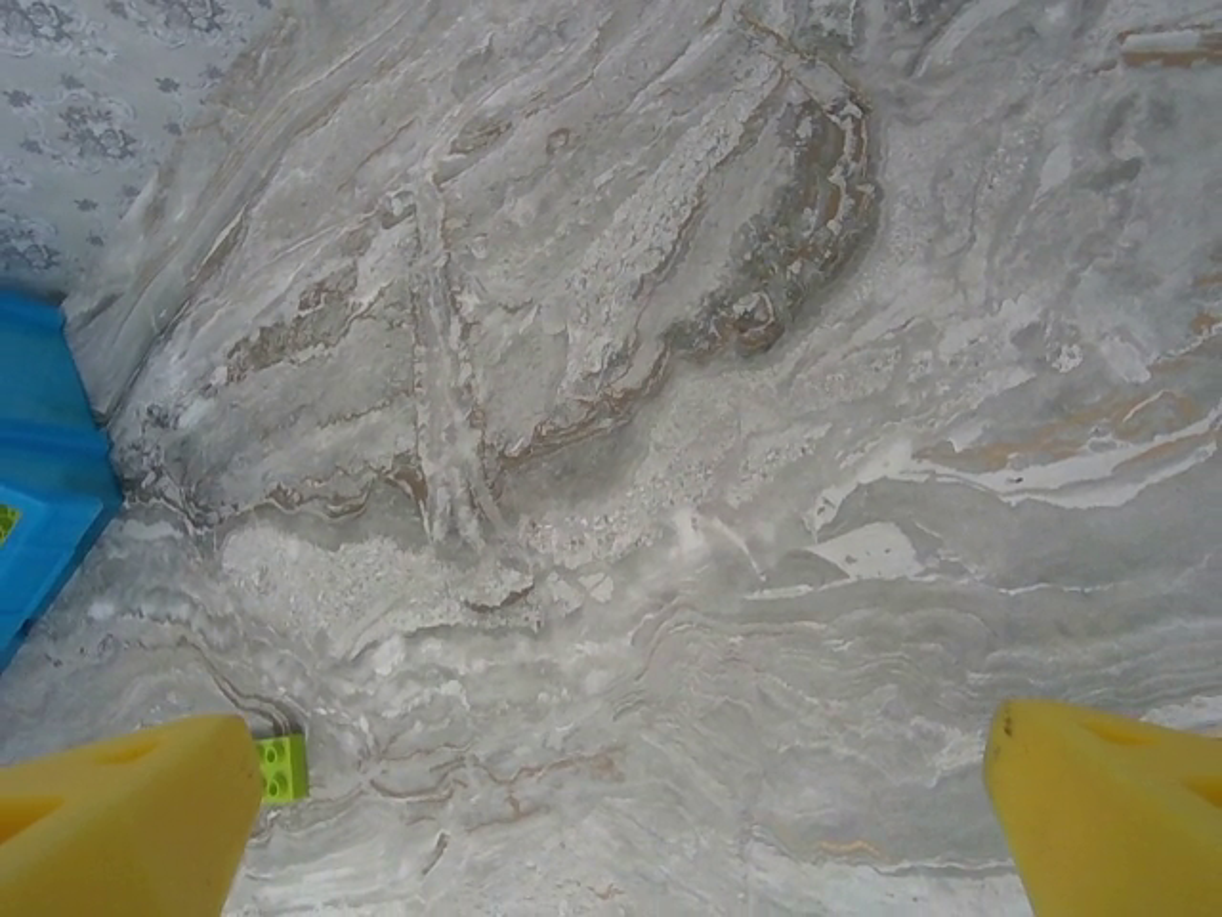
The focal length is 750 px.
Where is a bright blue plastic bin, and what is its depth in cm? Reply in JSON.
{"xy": [62, 495], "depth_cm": 45.7}
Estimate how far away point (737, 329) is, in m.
0.29
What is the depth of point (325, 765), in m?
0.38
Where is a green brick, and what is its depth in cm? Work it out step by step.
Pixel: (281, 755)
Opposite edges: (280, 738), (288, 800)
Apparent span = √((288 − 280)² + (800 − 738)²) = 63 px
Real span ≈ 3.1 cm
Depth = focal length × real span ÷ apparent span = 750 × 3.1 ÷ 63 = 36.9 cm
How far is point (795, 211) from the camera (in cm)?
28.6
